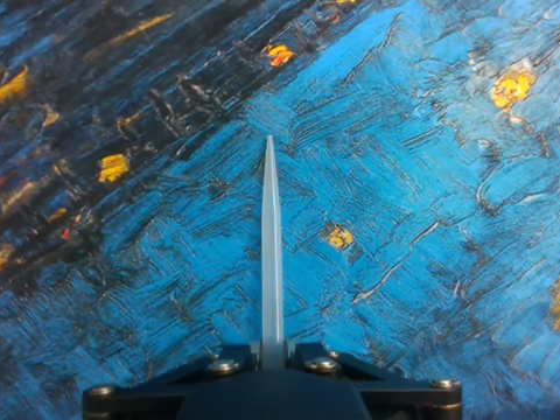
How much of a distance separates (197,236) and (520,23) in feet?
0.69

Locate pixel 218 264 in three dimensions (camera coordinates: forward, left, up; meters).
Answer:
(0.266, 0.031, -0.027)

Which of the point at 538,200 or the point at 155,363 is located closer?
the point at 155,363

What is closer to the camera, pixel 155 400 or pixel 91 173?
pixel 155 400

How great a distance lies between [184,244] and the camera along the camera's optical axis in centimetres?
26.5

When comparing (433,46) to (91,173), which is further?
(433,46)

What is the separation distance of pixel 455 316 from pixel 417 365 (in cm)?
3.2

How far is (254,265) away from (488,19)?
18.4 centimetres

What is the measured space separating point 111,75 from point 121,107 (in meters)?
0.02

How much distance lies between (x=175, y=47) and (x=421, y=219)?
15.7 cm

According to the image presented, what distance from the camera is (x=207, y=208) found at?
26.8 cm

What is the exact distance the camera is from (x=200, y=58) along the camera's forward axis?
0.897 feet

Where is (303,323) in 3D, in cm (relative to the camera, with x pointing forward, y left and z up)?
(26.7, -1.2, -5.8)

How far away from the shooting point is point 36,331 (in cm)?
25.6

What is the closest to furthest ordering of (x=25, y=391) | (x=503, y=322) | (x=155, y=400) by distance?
(x=155, y=400) → (x=25, y=391) → (x=503, y=322)

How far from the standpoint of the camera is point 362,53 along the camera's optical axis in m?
0.28

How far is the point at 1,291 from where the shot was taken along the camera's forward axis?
0.842 feet

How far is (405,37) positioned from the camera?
284mm

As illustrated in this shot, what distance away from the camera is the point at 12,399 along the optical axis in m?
0.25

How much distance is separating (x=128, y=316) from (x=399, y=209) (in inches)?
5.80

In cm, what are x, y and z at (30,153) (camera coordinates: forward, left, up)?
(26.3, 12.3, 2.8)

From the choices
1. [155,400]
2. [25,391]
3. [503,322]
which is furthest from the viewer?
[503,322]

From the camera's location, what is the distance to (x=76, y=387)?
10.10 inches
